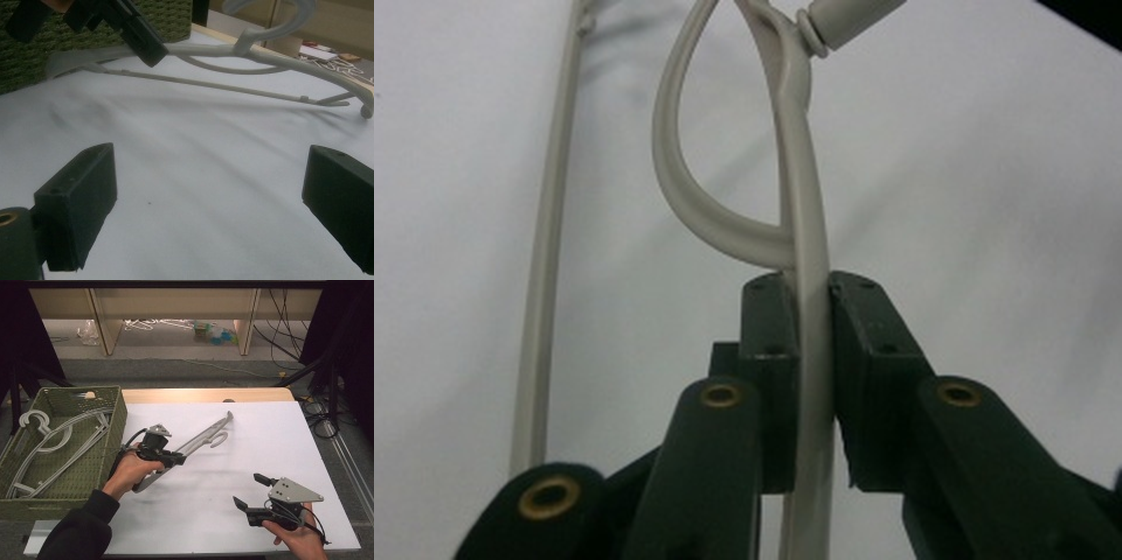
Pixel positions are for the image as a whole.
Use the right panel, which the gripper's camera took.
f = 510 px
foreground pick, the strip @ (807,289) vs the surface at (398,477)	strip @ (807,289)
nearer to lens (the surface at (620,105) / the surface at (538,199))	surface at (538,199)
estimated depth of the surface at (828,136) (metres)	0.265
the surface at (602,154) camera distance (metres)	0.228
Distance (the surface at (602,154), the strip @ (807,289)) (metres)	0.169
